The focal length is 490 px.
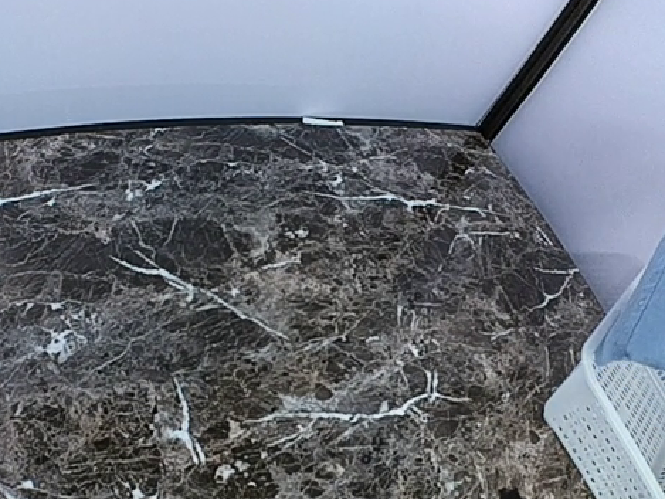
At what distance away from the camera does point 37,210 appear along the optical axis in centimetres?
38.6

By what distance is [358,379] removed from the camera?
16.60 inches

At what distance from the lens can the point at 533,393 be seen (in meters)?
0.502

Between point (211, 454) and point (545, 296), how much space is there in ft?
1.586

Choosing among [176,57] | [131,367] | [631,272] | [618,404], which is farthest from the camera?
[631,272]

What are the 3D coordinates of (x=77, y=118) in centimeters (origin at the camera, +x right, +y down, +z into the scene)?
(-28.2, -15.2, 48.1)

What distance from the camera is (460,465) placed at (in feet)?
1.339

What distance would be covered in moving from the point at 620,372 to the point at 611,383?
36mm

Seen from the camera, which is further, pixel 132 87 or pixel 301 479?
pixel 132 87

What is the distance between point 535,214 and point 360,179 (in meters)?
0.325

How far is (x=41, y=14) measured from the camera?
0.365 meters

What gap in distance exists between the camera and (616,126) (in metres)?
0.686

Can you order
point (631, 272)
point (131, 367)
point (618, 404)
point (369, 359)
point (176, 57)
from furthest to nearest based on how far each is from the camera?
point (631, 272) → point (618, 404) → point (176, 57) → point (369, 359) → point (131, 367)

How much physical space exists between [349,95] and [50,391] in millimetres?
540

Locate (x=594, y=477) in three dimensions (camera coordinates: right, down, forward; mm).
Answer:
(289, 236, 433)

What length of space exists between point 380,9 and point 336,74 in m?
0.108

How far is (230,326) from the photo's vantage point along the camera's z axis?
1.318 feet

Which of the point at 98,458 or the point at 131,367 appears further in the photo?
the point at 131,367

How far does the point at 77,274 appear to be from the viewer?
368 millimetres

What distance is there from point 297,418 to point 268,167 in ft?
0.937

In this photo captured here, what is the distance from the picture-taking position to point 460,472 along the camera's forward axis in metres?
0.404

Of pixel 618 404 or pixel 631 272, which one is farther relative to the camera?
pixel 631 272

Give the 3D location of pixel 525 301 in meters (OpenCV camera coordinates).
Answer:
(0.249, 0.064, 0.593)
